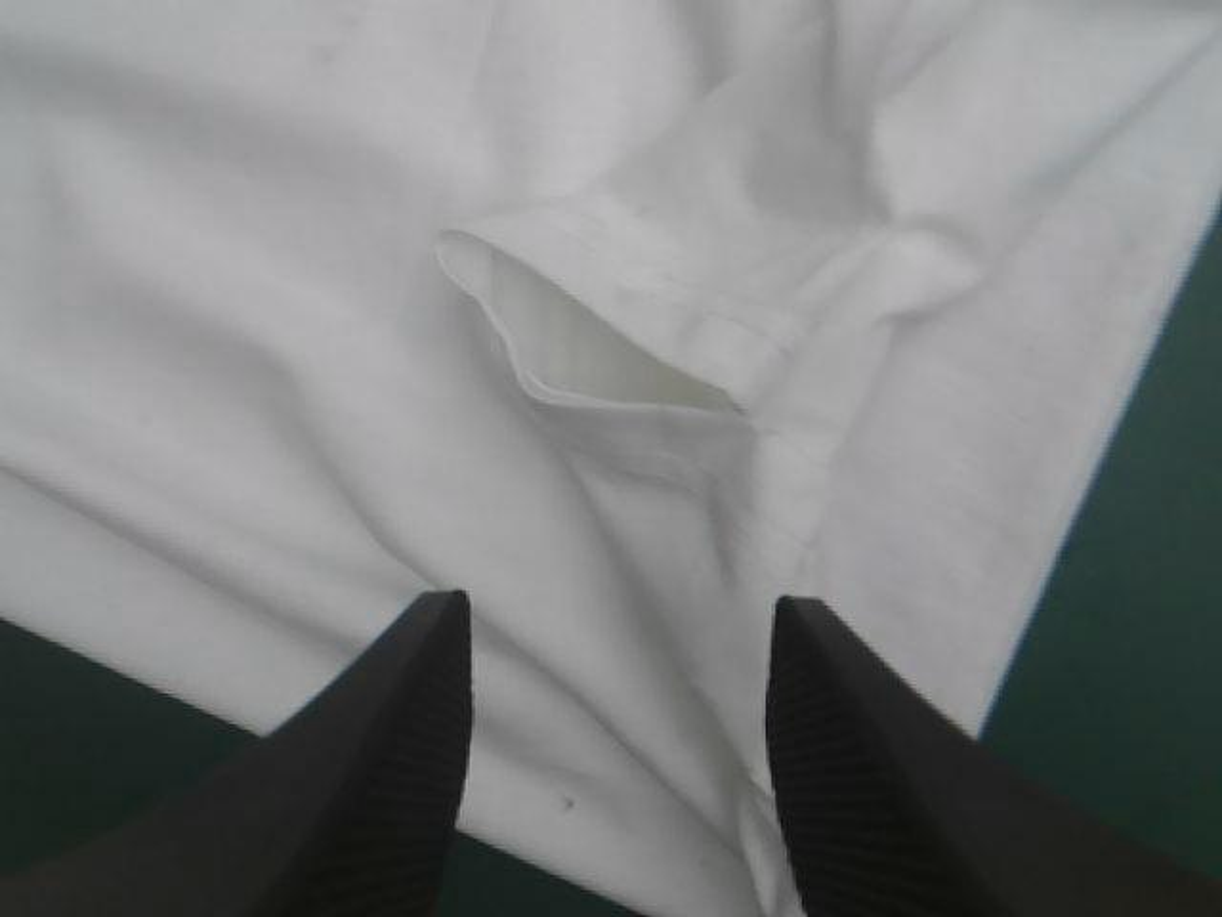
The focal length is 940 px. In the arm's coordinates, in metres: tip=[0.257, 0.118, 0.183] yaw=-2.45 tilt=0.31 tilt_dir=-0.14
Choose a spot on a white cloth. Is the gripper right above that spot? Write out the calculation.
White cloth: at (821, 272)
Where the gripper would land: (704, 497)
Error right in the picture ~ 0.024 m
Error up in the picture ~ 0.052 m
Picture right, in the arm's axes = (cos(yaw), sin(yaw)) = (cos(-2.45), sin(-2.45)) = (-0.770, -0.638)
Picture up, in the arm's axes = (-sin(yaw), cos(yaw)) = (0.638, -0.770)
Move = error right * picture right + error up * picture up = 0.024 * (-0.770, -0.638) + 0.052 * (0.638, -0.770) = (0.015, -0.055) m
Target = tip + move = (0.257, 0.118) + (0.015, -0.055) = (0.272, 0.063) m
Distance to move = sqrt(0.015**2 + (-0.055)**2) = 0.057 m
Lined up (within 0.02 m)? 0.057 >= 0.02, so no
